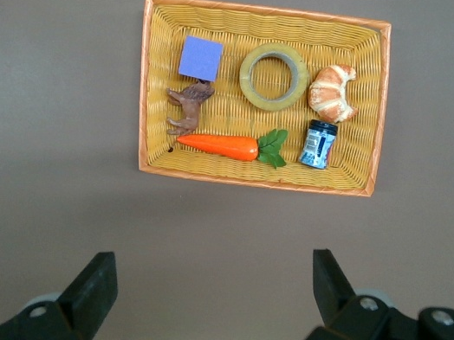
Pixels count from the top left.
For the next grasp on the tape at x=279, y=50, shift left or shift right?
right
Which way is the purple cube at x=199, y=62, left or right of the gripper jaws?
left
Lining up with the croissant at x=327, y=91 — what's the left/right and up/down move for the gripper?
16.3 cm right; 8.4 cm up
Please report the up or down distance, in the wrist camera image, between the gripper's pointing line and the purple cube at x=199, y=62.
12.8 cm up
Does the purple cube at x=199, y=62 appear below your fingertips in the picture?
no
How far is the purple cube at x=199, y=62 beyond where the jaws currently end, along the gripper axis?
38.1 cm
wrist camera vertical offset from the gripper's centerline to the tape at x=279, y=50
15.0 cm up
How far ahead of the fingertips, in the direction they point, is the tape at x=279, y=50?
40.2 cm
